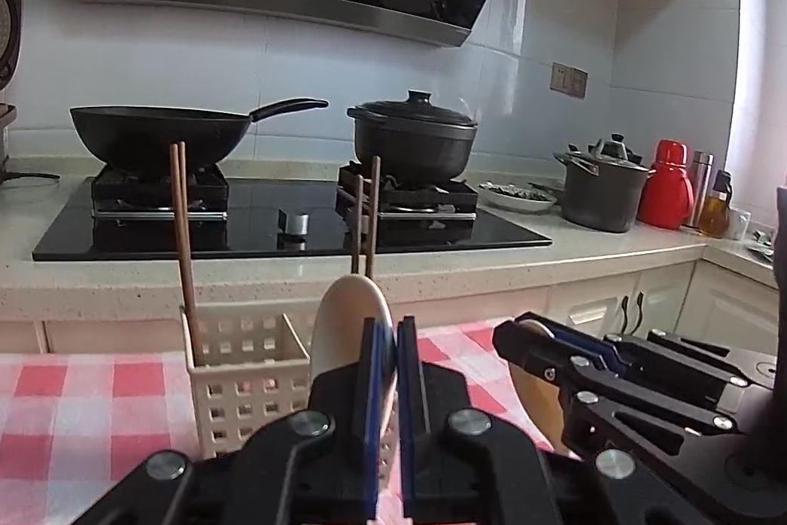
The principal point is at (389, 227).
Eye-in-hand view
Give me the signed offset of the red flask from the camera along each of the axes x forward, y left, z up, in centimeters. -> (109.5, -74.1, 4.0)
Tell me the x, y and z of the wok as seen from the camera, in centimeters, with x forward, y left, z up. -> (56.6, 35.9, 11.0)
